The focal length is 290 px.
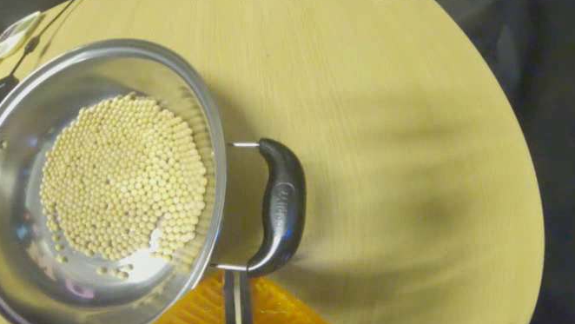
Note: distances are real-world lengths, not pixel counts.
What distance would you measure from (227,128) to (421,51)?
0.248 meters

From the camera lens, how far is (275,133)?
0.242 metres

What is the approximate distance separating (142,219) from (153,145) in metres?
0.072

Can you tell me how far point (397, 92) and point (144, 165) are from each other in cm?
25.1

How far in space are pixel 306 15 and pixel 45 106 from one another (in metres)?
0.327

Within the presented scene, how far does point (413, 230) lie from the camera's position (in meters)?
0.207

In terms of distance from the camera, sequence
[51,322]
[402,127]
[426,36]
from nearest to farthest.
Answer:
[51,322], [402,127], [426,36]

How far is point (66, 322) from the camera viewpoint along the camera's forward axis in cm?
13.0

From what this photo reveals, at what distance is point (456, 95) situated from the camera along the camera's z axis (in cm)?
25.7

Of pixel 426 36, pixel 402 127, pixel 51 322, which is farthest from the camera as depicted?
pixel 426 36

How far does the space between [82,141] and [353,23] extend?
34.0 centimetres

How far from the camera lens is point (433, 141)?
0.780 feet

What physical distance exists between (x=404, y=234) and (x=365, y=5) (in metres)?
0.323

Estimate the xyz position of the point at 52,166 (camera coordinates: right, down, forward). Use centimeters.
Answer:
(-23.4, 0.5, 20.8)

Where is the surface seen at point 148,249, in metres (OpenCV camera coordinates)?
(-0.108, 0.081, 0.191)

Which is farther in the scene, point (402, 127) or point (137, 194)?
point (402, 127)

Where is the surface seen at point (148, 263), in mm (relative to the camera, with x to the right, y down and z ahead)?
(-106, 92, 186)

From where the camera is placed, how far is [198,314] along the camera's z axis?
93 millimetres

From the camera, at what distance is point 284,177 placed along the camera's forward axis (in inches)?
5.63

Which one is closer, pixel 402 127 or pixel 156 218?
pixel 156 218

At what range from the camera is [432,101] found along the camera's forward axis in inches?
10.03

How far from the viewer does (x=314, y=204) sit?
217 millimetres
